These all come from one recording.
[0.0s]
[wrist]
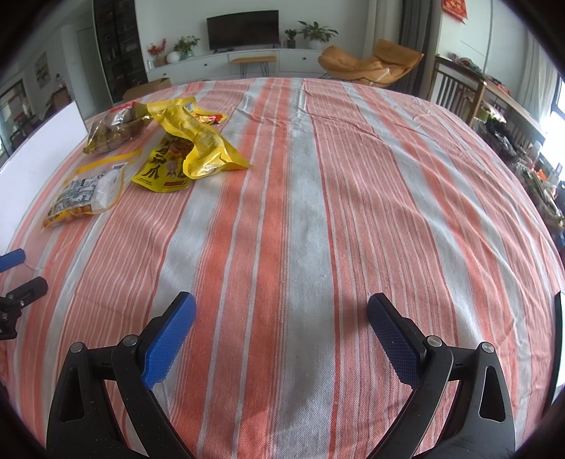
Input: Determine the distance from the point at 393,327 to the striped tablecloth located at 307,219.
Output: 9.1cm
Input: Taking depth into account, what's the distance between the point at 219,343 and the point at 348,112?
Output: 31.9cm
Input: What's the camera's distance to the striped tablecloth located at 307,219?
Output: 14.9cm
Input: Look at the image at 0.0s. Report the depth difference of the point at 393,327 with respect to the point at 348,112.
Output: -19.4cm
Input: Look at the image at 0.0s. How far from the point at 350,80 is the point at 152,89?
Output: 218.4cm
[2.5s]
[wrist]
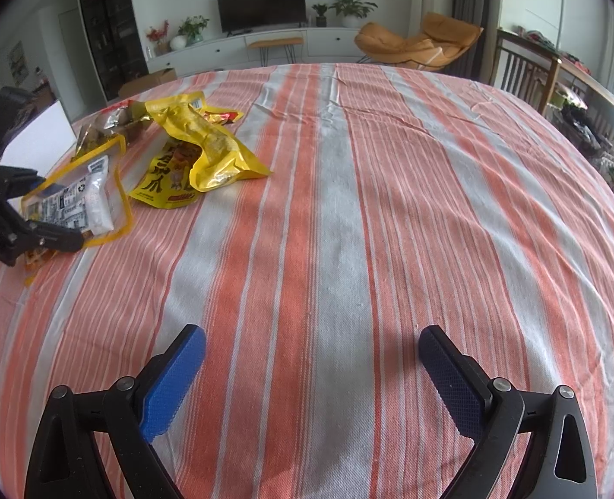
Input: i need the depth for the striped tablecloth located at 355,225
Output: 15.4cm
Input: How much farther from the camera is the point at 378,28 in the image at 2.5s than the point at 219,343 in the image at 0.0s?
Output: 128.7cm
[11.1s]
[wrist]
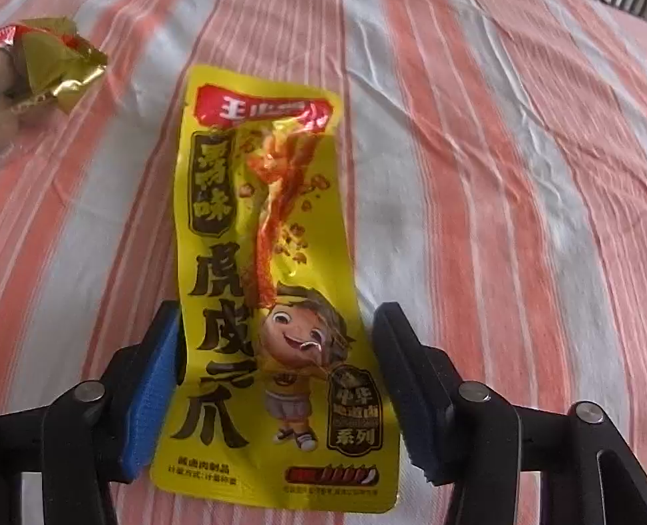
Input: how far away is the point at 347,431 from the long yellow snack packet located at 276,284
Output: 4.5cm
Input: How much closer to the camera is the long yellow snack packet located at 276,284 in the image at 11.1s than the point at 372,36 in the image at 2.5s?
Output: 125.3cm
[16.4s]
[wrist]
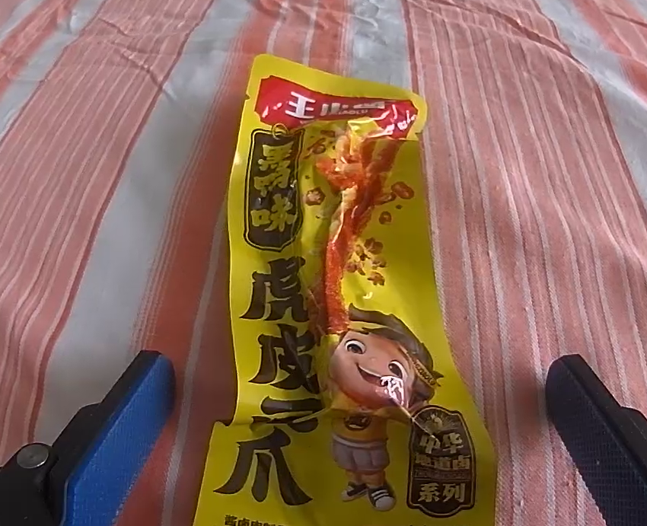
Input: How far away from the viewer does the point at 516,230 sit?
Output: 13.6cm
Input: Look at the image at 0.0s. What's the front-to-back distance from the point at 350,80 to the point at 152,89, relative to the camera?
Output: 55.1cm
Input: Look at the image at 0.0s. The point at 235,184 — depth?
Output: 17.2cm
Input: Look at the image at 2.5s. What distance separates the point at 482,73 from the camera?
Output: 149.5cm
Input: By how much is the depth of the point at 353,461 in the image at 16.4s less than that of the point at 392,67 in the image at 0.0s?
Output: 113.9cm
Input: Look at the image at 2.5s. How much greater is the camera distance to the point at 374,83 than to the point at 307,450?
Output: 23.7cm
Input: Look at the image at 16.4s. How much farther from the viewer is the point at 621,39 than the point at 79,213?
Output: 4.5cm
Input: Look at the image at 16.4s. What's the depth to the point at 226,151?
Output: 16.3cm
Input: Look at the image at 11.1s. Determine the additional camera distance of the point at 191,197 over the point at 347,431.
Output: 2.6cm
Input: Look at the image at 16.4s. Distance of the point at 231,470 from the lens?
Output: 10.2cm
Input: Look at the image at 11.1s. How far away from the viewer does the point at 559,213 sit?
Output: 15.3cm
